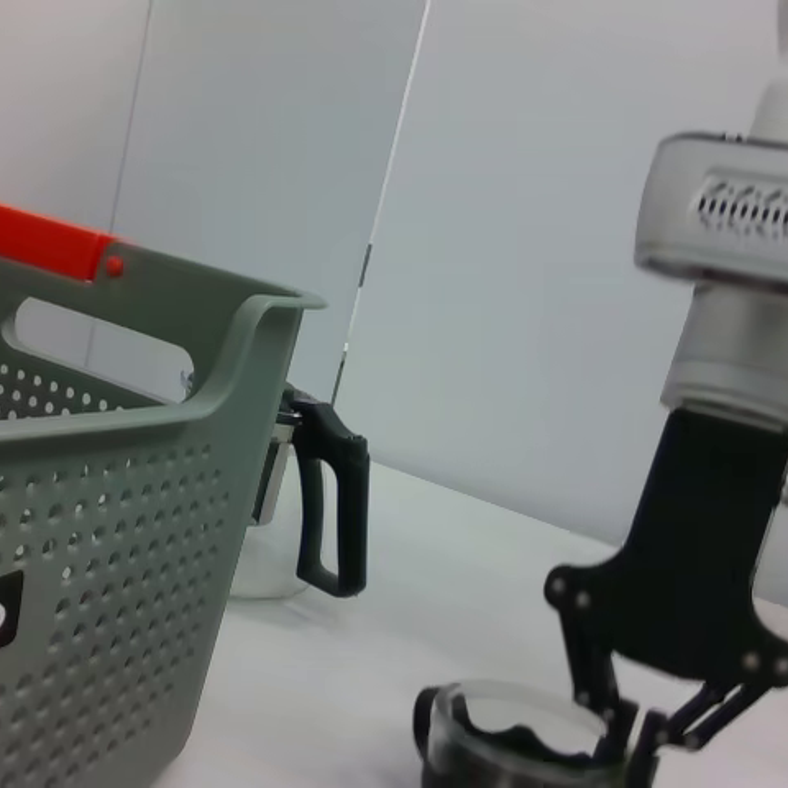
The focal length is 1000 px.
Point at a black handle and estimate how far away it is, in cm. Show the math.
Position in the image: (324, 439)
Endpoints: (327, 404), (337, 596)
Span in the image = √((337 − 327)² + (596 − 404)²) = 192 px
Actual span ≈ 10.9 cm
Distance = focal length × actual span / span in the image = 1000 × 10.9 / 192 = 56.8 cm
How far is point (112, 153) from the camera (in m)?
0.625
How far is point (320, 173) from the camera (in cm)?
84.7
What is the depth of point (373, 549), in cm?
72.7
